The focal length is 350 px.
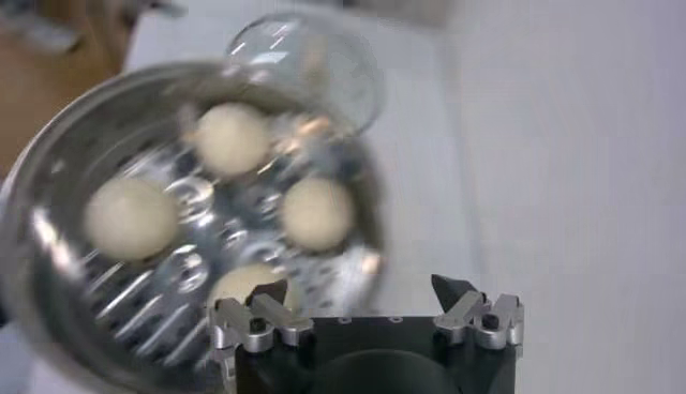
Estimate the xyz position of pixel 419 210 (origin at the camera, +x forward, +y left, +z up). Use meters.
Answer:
(0.605, -0.126, -0.012)

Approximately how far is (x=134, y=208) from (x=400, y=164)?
43.8 centimetres

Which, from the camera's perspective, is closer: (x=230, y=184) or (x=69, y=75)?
(x=230, y=184)

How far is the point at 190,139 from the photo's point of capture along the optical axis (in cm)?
38.1

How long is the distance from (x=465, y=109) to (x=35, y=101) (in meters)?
1.459

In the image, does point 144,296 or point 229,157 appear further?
point 229,157

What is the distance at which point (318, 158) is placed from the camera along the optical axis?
387mm

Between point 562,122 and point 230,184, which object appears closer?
point 230,184

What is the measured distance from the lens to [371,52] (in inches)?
28.00

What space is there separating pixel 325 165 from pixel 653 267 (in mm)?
343

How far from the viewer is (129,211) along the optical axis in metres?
0.294

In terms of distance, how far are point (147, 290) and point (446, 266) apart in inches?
17.05

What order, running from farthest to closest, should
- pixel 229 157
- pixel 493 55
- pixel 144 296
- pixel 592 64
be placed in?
1. pixel 493 55
2. pixel 592 64
3. pixel 229 157
4. pixel 144 296

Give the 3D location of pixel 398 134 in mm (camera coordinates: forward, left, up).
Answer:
(653, -97, 128)

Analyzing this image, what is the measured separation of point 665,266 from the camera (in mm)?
333

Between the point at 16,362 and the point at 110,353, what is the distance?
20.9cm

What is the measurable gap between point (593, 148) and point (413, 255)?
28.4cm

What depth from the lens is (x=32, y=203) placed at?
269 mm

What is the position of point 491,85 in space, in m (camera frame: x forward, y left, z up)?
(0.614, -0.254, 0.207)

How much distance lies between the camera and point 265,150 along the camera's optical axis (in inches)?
14.75

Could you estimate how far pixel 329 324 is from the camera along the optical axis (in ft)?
0.538

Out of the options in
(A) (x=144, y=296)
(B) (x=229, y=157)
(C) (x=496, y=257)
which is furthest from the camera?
(C) (x=496, y=257)

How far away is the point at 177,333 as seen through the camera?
1.014 feet
